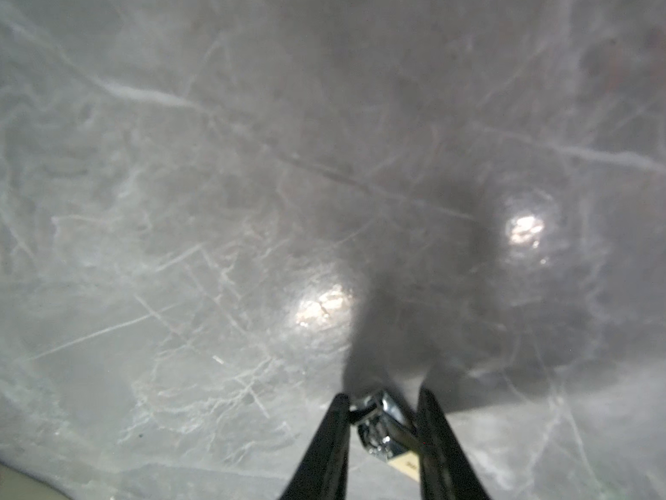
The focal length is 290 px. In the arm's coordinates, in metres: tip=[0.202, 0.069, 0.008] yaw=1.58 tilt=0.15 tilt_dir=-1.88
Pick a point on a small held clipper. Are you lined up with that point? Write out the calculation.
Small held clipper: at (380, 426)
Spot straight below the gripper: (371, 410)
Gap right in the image ≈ 0.004 m
Gap up in the image ≈ -0.005 m
Image right, in the arm's axes = (cos(yaw), sin(yaw)) = (cos(1.58), sin(1.58)) = (-0.009, 1.000)
Image up, in the arm's axes = (-sin(yaw), cos(yaw)) = (-1.000, -0.009)
Move = gap right × image right + gap up × image up = 0.004 × (-0.009, 1.000) + (-0.005) × (-1.000, -0.009) = (0.005, 0.004) m
Target = tip + move = (0.202, 0.069) + (0.005, 0.004) = (0.207, 0.073) m
Distance to move = √(0.005² + 0.004²) = 0.006 m
Lined up (within 0.02 m)? 0.006 < 0.02, so yes
